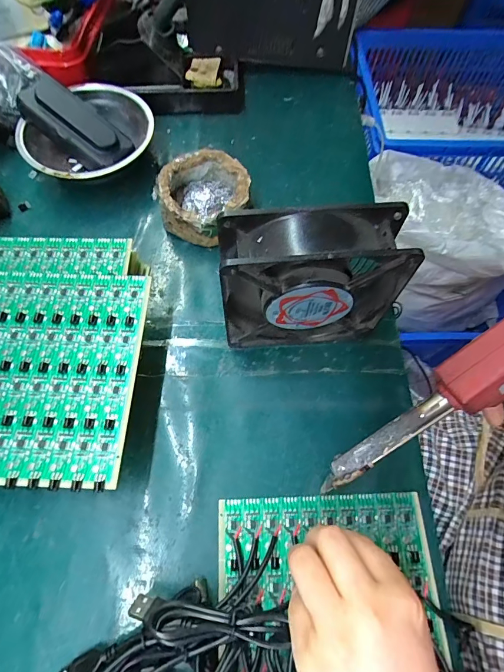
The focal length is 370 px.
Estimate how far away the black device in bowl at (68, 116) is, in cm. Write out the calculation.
Edge pixels: (27, 86), (117, 162)
Actual size ≈ 11.4 cm
Apparent size = √((117 − 27)² + (162 − 86)²) = 118 px
Distance = focal length × actual size / apparent size = 370 × 11.4 / 118 = 35.7 cm
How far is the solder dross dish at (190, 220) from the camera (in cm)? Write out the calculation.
Edge pixels: (203, 148), (203, 247)
Actual size ≈ 9.3 cm
Apparent size = 247 − 148 = 99 px
Distance = focal length × actual size / apparent size = 370 × 9.3 / 99 = 34.8 cm
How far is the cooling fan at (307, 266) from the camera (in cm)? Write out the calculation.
Edge pixels: (220, 260), (423, 260)
Actual size ≈ 14.7 cm
Apparent size = 423 − 220 = 203 px
Distance = focal length × actual size / apparent size = 370 × 14.7 / 203 = 26.8 cm
